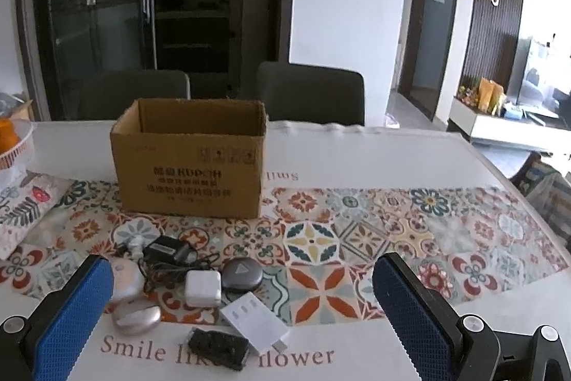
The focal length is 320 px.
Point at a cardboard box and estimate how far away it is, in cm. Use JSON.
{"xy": [184, 156], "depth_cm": 45.4}
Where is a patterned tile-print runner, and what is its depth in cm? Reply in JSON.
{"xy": [470, 242], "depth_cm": 45.9}
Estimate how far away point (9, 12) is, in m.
1.36
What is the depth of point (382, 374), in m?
0.29
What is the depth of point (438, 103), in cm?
270.1
